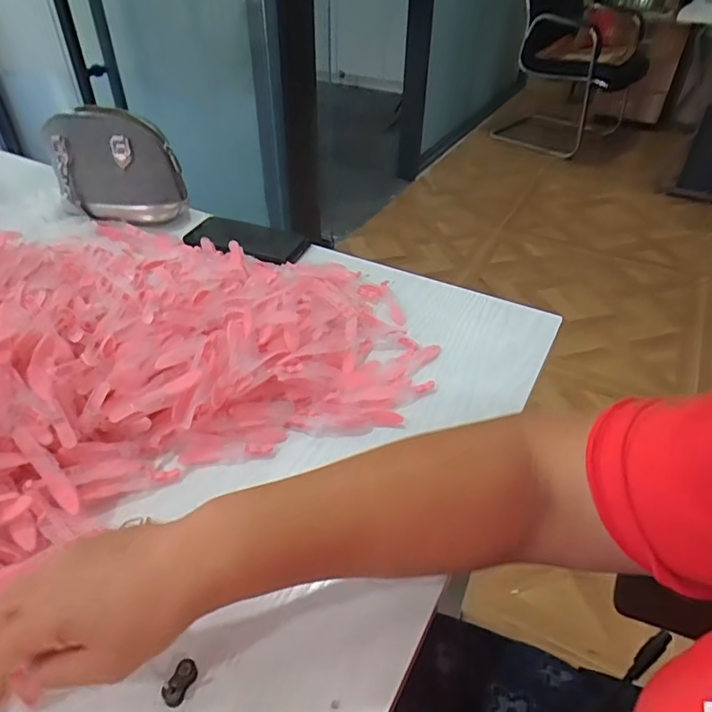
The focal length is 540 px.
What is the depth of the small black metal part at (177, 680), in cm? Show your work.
Edge pixels: (194, 661), (165, 704)
True size ≈ 3.0 cm
Size in the image = √((194 − 165)² + (704 − 661)²) = 52 px
Depth = focal length × true size ÷ size in the image = 540 × 3.0 ÷ 52 = 31.2 cm
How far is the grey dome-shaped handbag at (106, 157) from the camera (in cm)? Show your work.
Edge pixels: (52, 165), (180, 165)
True size ≈ 18.1 cm
Size in the image = 180 − 52 = 128 px
Depth = focal length × true size ÷ size in the image = 540 × 18.1 ÷ 128 = 76.4 cm
